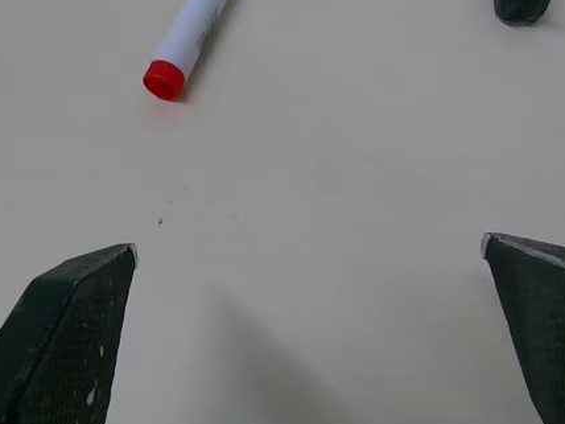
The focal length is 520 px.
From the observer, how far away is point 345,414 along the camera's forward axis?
12.1 cm

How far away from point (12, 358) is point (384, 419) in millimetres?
84

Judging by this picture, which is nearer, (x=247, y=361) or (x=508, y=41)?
(x=247, y=361)

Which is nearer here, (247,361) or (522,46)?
(247,361)

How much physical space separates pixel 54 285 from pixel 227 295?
0.072 m

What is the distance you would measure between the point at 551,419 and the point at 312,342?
0.198ft

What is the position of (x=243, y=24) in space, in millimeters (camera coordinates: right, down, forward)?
(-15, -70, 192)

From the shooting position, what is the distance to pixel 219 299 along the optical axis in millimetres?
141

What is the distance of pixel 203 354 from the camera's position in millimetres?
133

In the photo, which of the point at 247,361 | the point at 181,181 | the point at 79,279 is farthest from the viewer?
the point at 181,181

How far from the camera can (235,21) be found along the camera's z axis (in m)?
0.193

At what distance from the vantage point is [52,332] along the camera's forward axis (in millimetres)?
64

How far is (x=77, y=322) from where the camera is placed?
71mm

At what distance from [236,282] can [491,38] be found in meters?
0.116

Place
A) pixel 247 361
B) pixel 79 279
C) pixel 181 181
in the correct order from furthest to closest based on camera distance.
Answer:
1. pixel 181 181
2. pixel 247 361
3. pixel 79 279

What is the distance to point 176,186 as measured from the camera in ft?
0.538

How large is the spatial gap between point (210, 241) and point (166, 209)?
0.020 metres

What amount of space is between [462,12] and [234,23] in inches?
3.20

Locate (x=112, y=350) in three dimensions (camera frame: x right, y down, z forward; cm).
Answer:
(-2.9, 2.3, 8.7)

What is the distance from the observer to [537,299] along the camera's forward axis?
0.280ft

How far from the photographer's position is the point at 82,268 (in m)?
0.080

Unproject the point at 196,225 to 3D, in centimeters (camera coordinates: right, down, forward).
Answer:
(-2.6, 0.4, 15.6)
